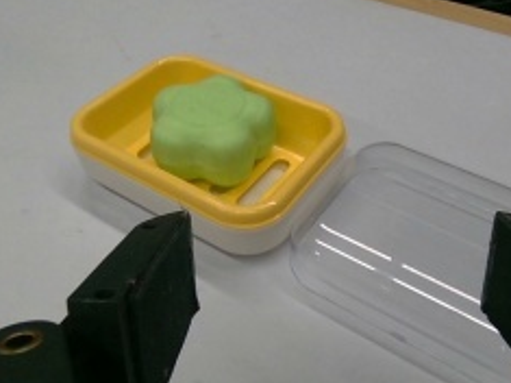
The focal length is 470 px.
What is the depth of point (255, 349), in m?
0.202
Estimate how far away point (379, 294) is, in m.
0.219
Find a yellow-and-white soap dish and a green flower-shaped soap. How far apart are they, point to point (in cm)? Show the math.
Yellow-and-white soap dish: pixel (246, 218), depth ≈ 20.6 cm
Green flower-shaped soap: pixel (214, 129), depth ≈ 22.6 cm
Offset across the image ≈ 4.6 cm
Depth offset = 22.6 − 20.6 = 2.0 cm
Straight-line distance = √(offset across the image² + depth offset²) = √(4.6² + 2.0²) = 5.0 cm
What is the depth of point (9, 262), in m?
0.230
